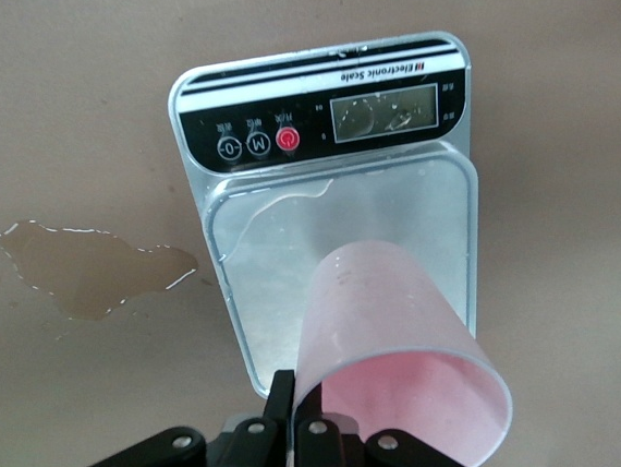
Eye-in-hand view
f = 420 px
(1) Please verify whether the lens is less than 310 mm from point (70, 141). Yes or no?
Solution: Yes.
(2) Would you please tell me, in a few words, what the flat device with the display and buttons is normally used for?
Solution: Weighing things
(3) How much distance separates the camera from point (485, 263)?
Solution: Roughly 285 mm.
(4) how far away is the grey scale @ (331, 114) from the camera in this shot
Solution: Roughly 213 mm.
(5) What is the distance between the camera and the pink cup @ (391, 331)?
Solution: Roughly 137 mm.
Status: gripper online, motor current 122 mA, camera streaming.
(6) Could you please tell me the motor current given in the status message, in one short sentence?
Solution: The motor current is 122 mA.
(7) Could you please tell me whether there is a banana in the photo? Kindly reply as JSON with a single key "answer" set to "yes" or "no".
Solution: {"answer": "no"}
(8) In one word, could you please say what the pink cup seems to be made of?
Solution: Plastic
